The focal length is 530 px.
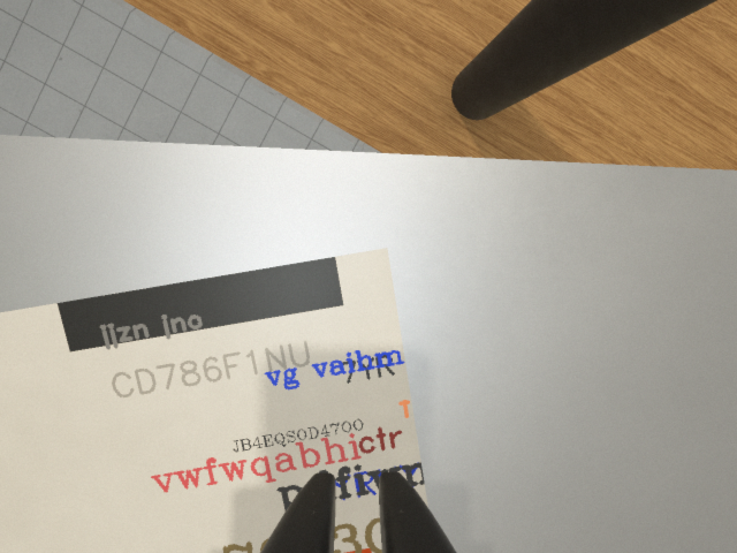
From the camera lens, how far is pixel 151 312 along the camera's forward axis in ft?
0.522

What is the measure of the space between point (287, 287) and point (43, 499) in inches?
4.03

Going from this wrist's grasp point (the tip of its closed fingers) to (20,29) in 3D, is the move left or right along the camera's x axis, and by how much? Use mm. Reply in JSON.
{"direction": "left", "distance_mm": 93}

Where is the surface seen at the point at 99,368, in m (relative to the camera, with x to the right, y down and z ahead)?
(-0.081, 0.028, 0.161)

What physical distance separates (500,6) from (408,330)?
879 mm

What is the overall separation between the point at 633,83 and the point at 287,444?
96.6 centimetres

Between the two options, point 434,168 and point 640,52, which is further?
point 640,52

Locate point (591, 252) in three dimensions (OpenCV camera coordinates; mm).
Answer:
(68, -7, 163)

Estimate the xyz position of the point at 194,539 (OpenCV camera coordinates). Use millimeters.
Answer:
(-56, 85, 171)

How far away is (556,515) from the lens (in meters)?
0.177

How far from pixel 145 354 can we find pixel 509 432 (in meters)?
0.117

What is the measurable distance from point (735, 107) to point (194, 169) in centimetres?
107.0

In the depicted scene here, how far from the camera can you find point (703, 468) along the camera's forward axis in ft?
0.580

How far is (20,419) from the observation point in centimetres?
16.2

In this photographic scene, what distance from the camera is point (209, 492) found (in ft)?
0.555

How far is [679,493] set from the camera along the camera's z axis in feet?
0.583

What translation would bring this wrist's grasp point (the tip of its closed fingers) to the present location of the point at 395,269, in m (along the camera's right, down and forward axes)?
(0.011, -0.052, 0.039)

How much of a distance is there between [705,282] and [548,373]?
5.6cm

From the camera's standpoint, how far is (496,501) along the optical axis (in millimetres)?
175

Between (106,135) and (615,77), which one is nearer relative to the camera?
(106,135)

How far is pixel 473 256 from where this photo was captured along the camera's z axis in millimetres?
162

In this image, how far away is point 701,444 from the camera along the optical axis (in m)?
0.175

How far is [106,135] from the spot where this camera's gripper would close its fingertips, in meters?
0.118

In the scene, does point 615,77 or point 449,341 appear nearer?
point 449,341
